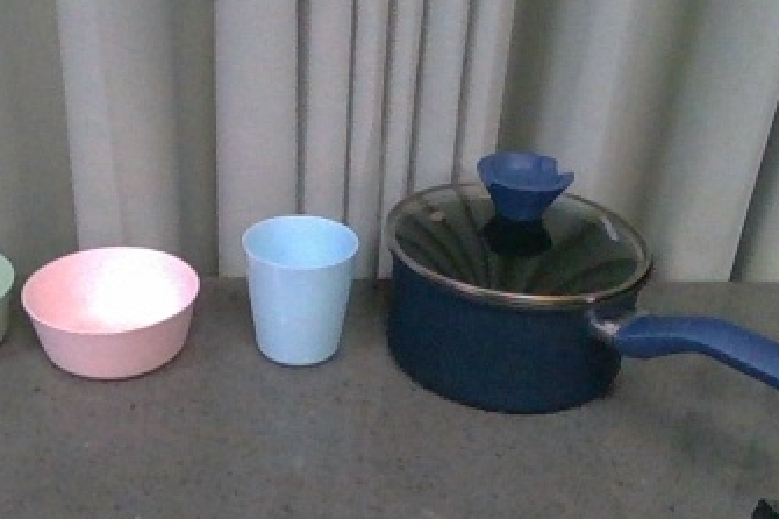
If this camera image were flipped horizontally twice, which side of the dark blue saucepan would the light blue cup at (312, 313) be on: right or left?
left
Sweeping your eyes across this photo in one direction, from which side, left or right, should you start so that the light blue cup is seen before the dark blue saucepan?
left
